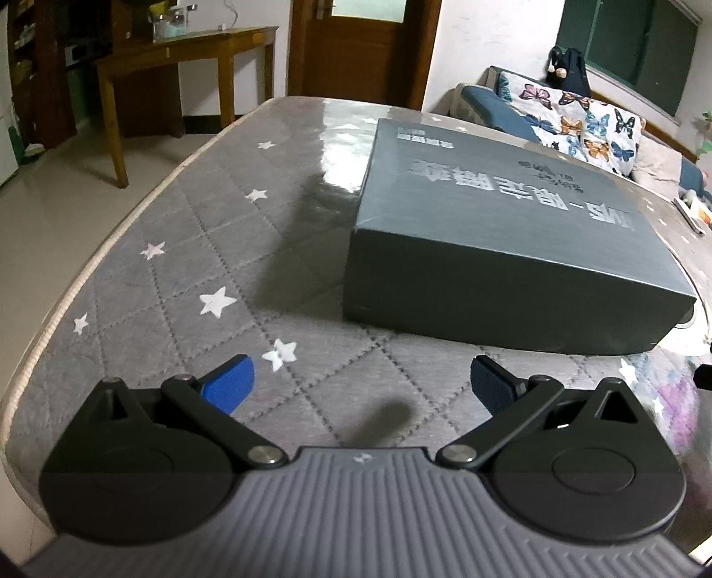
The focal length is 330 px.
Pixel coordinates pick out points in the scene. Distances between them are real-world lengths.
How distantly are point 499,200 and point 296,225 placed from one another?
0.161m

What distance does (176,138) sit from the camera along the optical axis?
6.509ft

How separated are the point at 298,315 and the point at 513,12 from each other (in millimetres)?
2216

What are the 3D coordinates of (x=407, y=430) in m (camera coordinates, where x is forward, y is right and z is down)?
(0.158, 0.023, 0.079)

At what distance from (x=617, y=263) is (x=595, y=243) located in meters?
0.022

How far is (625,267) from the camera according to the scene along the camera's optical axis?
0.169m

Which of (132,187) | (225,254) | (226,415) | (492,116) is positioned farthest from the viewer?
(132,187)

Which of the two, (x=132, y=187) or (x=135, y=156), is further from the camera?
(x=135, y=156)

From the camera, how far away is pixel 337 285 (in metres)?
0.227

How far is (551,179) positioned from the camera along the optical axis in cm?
24.9

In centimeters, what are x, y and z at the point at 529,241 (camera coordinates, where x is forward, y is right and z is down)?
(17.2, 9.5, -2.1)

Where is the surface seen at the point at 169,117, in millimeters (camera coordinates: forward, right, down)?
(1916, -1408, -1182)

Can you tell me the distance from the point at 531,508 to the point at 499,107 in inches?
63.30

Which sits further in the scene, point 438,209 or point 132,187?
point 132,187

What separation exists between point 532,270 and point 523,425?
0.118 meters

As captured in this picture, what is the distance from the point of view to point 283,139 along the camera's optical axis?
40.1cm

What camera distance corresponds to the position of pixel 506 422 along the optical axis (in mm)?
70

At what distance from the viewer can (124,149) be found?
1.860 m

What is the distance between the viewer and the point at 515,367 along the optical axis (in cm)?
19.2

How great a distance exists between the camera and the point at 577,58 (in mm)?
1403

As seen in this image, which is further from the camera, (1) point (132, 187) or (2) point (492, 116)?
(1) point (132, 187)

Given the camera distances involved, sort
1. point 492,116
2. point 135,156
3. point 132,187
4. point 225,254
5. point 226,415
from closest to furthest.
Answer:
point 226,415, point 225,254, point 492,116, point 132,187, point 135,156

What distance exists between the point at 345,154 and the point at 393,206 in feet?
0.772
